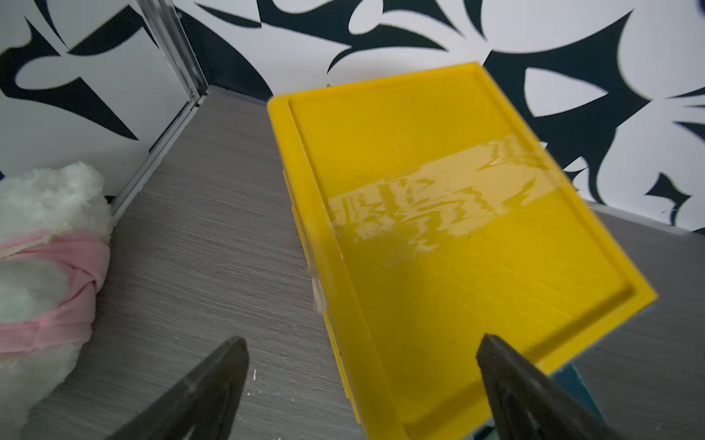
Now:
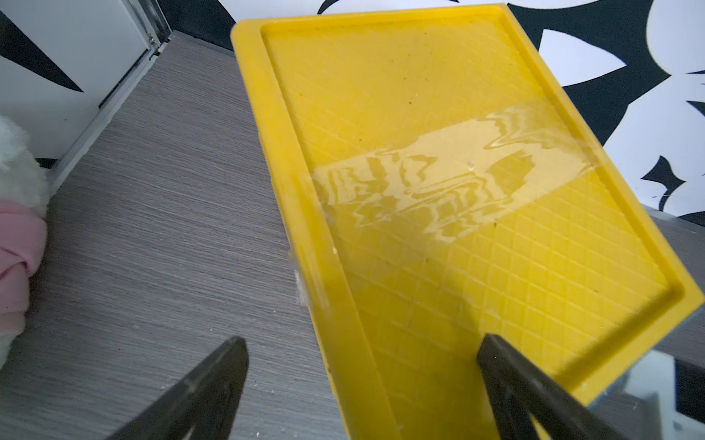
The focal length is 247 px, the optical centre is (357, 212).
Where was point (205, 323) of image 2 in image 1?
[234, 335]
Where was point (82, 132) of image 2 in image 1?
[135, 173]
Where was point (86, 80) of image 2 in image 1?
[139, 130]
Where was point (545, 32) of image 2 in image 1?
[529, 71]
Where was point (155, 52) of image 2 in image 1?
[195, 104]
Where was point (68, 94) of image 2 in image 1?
[127, 142]
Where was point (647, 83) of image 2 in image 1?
[630, 108]
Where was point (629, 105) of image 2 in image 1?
[617, 128]
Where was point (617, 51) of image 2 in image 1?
[597, 82]
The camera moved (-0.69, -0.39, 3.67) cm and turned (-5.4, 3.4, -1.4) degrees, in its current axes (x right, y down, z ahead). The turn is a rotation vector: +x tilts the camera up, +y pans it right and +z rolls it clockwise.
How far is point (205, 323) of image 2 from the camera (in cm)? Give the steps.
Match in image 1: (234, 335)
Lens distortion: small, but non-square pixels can throw off triangulation
Depth by eye ≈ 26.6 cm
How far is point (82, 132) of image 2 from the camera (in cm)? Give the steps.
Match in image 1: (135, 173)
Lens distortion: small
Without the rotation = (135, 173) rotated by (5.4, -3.4, 1.4) degrees = (103, 140)
Disparity in x = 103 − 82 = 21 px
Pixels from centre = 103 − 357 = -254 px
Depth = (focal length × move right − pixels from centre × move ahead) ÷ disparity = (247 × (-0.69) − (-254) × 3.67) ÷ 21 = (-170.43 − (-932.18)) ÷ 21 = 761.75 ÷ 21 = 36.3 cm
